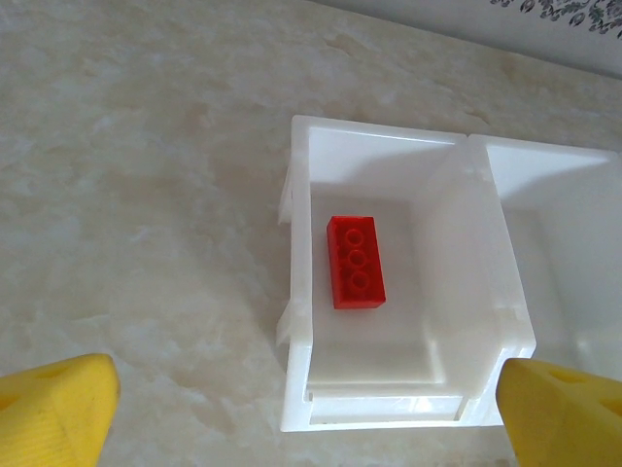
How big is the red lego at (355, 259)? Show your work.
Real span ≈ 6.5 cm
Edge pixels: (351, 216), (360, 307)
Apparent span = √((360 - 351)² + (307 - 216)²) = 91 px
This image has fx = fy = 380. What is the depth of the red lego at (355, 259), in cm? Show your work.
Depth = focal length × real span / apparent span = 380 × 6.5 / 91 = 27.1 cm
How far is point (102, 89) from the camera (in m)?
0.320
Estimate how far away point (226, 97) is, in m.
0.338
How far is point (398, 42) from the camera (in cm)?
41.2
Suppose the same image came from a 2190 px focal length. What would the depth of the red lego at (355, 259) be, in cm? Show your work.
Depth = focal length × real span / apparent span = 2190 × 6.5 / 91 = 156.4 cm
